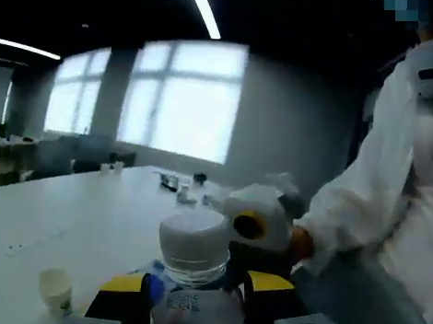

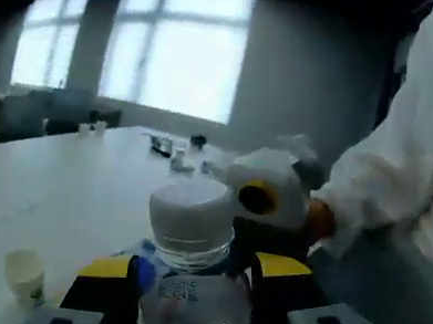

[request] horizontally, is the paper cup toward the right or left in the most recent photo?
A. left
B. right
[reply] A
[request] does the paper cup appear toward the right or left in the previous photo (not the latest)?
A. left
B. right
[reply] A
